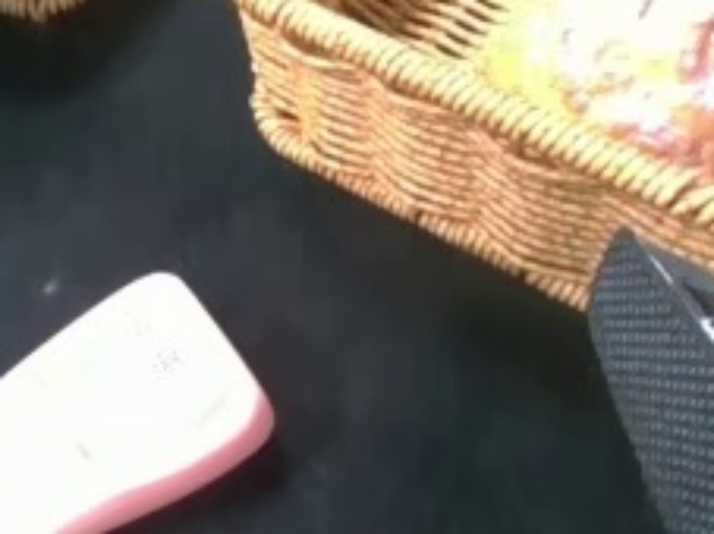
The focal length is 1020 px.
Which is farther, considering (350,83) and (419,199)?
(419,199)

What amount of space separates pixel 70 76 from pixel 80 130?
0.92 inches

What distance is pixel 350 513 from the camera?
9.98 inches

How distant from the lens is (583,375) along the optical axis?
0.268m

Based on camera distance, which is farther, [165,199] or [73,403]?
[165,199]

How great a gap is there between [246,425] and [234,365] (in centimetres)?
1.5

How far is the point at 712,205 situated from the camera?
21.3 cm

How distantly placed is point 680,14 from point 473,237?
74mm

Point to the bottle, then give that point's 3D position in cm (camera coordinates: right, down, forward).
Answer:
[73,441], at (-6.8, 4.2, 24.0)

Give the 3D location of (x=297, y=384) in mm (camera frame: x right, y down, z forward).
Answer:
(-16, 31, 272)

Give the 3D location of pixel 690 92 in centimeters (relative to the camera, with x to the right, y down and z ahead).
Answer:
(6.8, -3.6, 23.5)

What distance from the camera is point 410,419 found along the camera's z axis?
265mm

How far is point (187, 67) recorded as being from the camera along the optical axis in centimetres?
32.9

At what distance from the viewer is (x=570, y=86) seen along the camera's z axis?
24.6cm

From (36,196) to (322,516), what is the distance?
136 mm

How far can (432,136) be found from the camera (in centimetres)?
25.4

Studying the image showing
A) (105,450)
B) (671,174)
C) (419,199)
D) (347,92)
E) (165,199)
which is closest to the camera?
(671,174)

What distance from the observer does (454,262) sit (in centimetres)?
28.6
